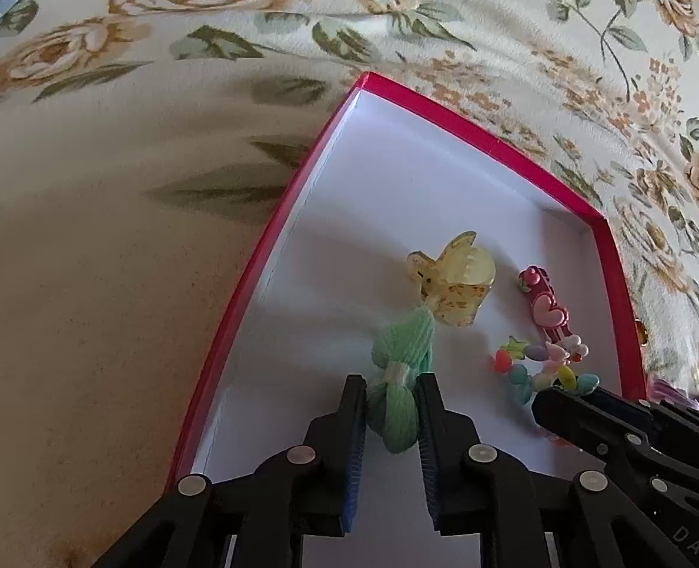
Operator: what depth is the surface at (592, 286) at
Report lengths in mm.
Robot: 211 mm.
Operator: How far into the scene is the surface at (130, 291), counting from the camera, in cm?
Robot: 12.5 cm.
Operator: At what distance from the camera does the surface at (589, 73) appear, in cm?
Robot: 34.8 cm.
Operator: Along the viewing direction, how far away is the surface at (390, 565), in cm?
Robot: 10.0 cm.
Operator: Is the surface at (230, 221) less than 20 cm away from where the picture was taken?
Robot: Yes.
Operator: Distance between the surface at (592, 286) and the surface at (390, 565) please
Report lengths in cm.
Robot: 21.6 cm.
